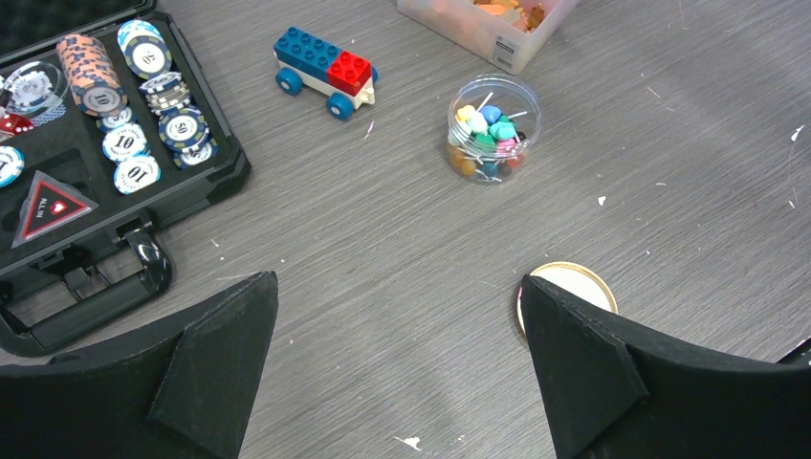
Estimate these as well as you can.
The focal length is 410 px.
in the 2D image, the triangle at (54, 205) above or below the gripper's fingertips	above
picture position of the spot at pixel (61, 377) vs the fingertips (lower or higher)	lower
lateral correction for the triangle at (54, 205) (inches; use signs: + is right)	-11.3
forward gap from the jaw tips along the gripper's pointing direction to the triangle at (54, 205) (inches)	6.0
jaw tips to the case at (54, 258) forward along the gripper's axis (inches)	4.3
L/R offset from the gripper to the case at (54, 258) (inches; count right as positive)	-10.8
